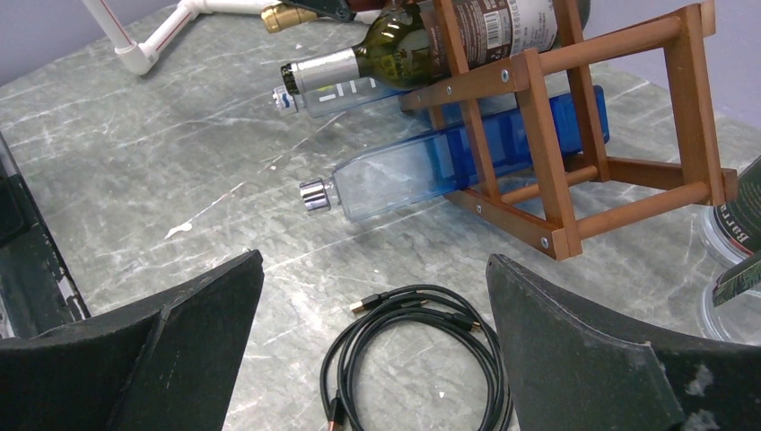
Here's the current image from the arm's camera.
The green bottle at [505, 26] never gets reached by a sideways scan starting at the image centre if the scan goes which way, left or right?
A) left B) right
-> A)
From the camera's view, which side of the green bottle at [505, 26] should you push, right or left, to slide it away from the grey cap at [312, 190]?
A) left B) right
-> A)
If y increases upward from the bottom of the image, is the y of the green bottle at [505, 26] minus the y of the grey cap at [312, 190] negative or positive?
A) positive B) negative
-> A)
Suppose a hand presses on the camera-view left side of the grey cap at [312, 190] and shoves it sideways; will the grey cap at [312, 190] go away from the gripper or toward the gripper?
A) toward the gripper B) away from the gripper
-> A)
If you spun the picture half a turn, which of the green bottle at [505, 26] or the grey cap at [312, 190] would sit lower in the frame?
A) the grey cap B) the green bottle
-> B)
